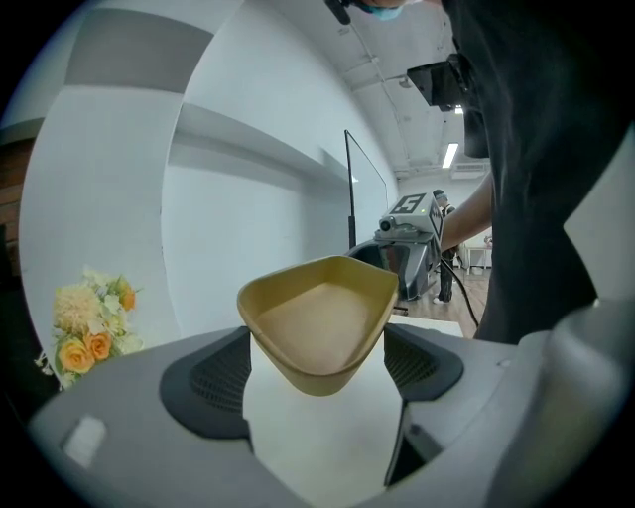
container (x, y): x=317, y=323
